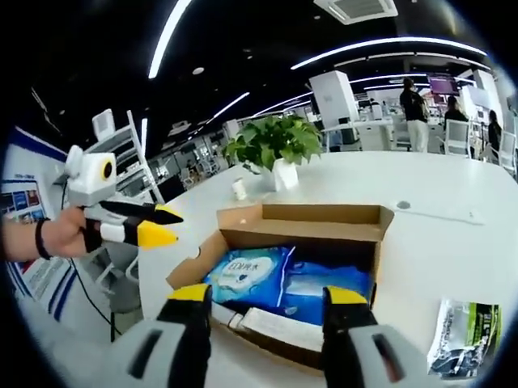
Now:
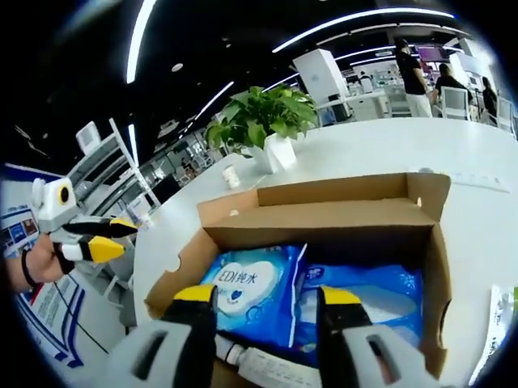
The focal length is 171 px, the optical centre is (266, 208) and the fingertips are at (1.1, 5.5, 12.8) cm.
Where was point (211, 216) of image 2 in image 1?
[226, 221]
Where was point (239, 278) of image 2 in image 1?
[245, 267]
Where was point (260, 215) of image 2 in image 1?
[263, 225]
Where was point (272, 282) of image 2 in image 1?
[269, 269]
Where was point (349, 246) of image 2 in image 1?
[323, 250]
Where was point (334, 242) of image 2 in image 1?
[313, 247]
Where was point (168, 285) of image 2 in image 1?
[188, 269]
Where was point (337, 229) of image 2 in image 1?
[317, 239]
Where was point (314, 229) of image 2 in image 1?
[302, 238]
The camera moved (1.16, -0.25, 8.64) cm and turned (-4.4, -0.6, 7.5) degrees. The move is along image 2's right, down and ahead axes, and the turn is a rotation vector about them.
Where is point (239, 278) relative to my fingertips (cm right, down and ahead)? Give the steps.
Same point in image 1: (245, 267)
Lens distortion: small
With the camera's turn undone = (245, 267) rotated by (4.4, 0.6, -7.5) degrees = (254, 255)
Disparity in y = 255 − 278 = -23 px
Pixels from centre = 255 − 208 = 47 px
Depth = (focal length × move down − pixels from centre × move ahead) ÷ disparity = (171 × (-0.25) − 47 × 8.64) ÷ (-23) = (-42.75 − 406.08) ÷ (-23) = -448.83 ÷ (-23) = 19.5 cm
Right of the camera ≈ -3.3 cm
Down from the camera ≈ 8.6 cm
Offset = (right, down, depth) − fingertips = (-3.3, 8.6, 19.5) − (1.1, 5.5, 12.8) = (-4.4, 3.1, 6.7) cm
Between the fingers? no
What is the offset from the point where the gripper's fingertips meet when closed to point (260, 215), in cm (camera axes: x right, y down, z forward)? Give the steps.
Same point in image 1: (263, 225)
Lens distortion: small
With the camera's turn undone = (263, 225) rotated by (4.4, 0.6, -7.5) degrees = (266, 212)
Disparity in x = 266 − 260 = 6 px, too small to triangulate
Depth by eye ≈ 26.2 cm
Right of the camera = (x − centre x) × depth ÷ focal length = (260 − 266) × 26.2 ÷ 171 = -0.9 cm
Down from the camera = (y − centre y) × depth ÷ focal length = (215 − 208) × 26.2 ÷ 171 = 1.1 cm
Offset = (right, down, depth) − fingertips = (-0.9, 1.1, 26.2) − (1.1, 5.5, 12.8) = (-2.0, -4.4, 13.4) cm
Between the fingers? no
